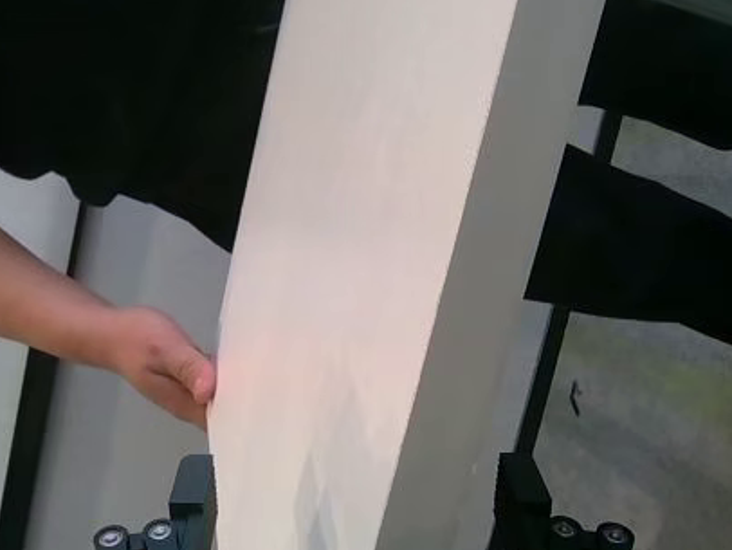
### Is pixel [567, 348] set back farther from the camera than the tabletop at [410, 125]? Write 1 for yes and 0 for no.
1

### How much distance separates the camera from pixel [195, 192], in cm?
Looks like 63 cm.

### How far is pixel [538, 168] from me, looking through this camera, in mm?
Pixel [538, 168] sits about 132 mm away.

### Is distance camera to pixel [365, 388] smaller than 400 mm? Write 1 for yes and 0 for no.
1

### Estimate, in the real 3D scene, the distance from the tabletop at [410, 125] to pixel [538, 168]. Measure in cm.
Roughly 4 cm.

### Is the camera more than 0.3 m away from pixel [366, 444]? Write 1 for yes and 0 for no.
0

